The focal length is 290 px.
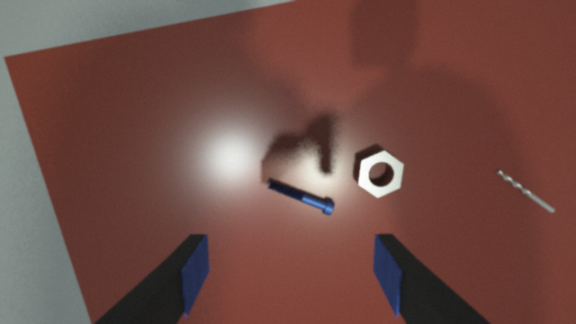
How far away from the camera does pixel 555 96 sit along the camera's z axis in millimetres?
227

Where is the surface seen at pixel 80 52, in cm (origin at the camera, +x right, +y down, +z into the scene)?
(-16.1, -8.5, 22.2)

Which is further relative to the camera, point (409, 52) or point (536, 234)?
point (536, 234)

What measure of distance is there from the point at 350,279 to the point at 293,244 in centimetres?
6.0

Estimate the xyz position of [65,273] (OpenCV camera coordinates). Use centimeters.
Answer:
(-19.7, 9.8, 25.5)

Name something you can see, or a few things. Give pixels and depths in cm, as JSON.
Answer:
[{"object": "nut", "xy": [390, 175], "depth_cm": 22.8}, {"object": "bolt", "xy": [304, 198], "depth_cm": 23.1}]

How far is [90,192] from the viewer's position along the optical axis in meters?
0.241

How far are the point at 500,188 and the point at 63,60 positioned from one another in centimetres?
36.7

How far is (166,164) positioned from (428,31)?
0.760 feet

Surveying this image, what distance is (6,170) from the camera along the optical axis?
239mm

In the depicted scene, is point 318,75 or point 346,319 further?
point 346,319

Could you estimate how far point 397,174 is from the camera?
0.221 metres

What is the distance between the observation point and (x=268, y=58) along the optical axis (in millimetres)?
223

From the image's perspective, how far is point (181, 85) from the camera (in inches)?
8.91

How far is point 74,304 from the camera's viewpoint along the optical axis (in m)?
0.260

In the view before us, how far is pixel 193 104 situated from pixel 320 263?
0.171m

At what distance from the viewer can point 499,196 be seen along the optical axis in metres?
0.241
